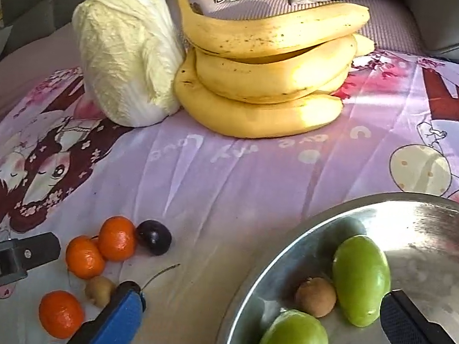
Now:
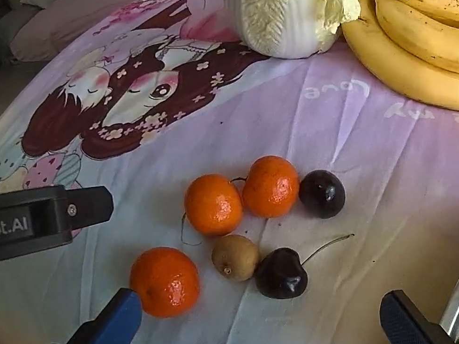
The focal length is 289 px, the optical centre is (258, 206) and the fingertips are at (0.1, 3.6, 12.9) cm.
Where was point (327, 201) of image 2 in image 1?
[154, 243]
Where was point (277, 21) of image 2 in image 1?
[123, 103]
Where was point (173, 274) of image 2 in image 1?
[62, 308]
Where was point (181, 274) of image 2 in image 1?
[67, 307]
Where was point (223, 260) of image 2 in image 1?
[90, 295]
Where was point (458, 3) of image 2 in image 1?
[262, 41]
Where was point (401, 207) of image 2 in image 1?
[215, 236]
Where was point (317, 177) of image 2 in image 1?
[142, 227]
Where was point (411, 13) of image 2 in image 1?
[222, 65]
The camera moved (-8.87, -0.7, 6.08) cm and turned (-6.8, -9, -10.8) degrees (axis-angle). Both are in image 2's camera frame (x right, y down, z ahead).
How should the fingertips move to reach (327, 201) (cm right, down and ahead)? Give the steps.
Match in image 1: (154, 243)
Lens distortion: too large to triangulate
Depth by eye ≈ 15.9 cm
Right of the camera = (x − centre x) × depth / focal length = (327 − 258) × 15.9 / 289 = 3.8 cm
Down from the camera = (y − centre y) × depth / focal length = (201 − 206) × 15.9 / 289 = -0.3 cm
Offset = (right, down, depth) − fingertips = (3.8, -0.3, 15.9) − (0.1, 3.6, 12.9) = (3.7, -3.9, 3.0) cm
Between the fingers? no
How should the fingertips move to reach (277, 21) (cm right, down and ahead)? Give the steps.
Match in image 1: (123, 103)
Lens distortion: too large to triangulate
Depth by eye ≈ 19.8 cm
Right of the camera ≈ 1.5 cm
Down from the camera ≈ -14.9 cm
Offset = (right, down, depth) − fingertips = (1.5, -14.9, 19.8) − (0.1, 3.6, 12.9) = (1.4, -18.5, 6.9) cm
Between the fingers? no
